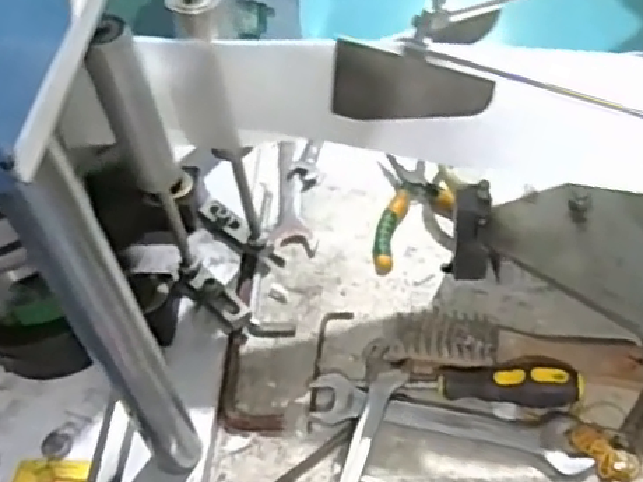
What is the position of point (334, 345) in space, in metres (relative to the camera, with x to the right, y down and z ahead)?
(0.013, 0.088, 0.661)

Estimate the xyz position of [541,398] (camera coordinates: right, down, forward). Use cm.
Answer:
(17.1, 12.3, 58.4)

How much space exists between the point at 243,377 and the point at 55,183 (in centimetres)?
30.5

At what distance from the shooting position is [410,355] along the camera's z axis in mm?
629

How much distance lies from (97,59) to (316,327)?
0.934 feet

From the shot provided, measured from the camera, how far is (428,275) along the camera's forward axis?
2.292 feet

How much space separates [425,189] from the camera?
75.1cm

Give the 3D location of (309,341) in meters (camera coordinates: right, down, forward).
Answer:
(-0.008, 0.085, 0.667)

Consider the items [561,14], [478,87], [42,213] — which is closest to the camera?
[42,213]

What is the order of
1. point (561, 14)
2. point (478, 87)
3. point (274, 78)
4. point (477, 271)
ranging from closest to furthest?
point (478, 87)
point (274, 78)
point (477, 271)
point (561, 14)

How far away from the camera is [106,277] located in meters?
0.44

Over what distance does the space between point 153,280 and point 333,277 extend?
15.4cm

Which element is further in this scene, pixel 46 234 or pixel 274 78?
pixel 274 78

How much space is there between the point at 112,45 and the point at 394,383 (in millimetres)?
316

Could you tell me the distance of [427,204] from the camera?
0.75 metres

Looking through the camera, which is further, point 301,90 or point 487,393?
point 487,393

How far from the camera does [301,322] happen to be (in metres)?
0.68

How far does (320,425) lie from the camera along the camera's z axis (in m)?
0.61

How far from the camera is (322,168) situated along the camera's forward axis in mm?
802

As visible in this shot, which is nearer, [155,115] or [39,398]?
[155,115]

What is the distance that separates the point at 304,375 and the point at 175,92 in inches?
9.65

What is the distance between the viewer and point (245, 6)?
2.11 meters

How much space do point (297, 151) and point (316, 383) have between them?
0.908 ft
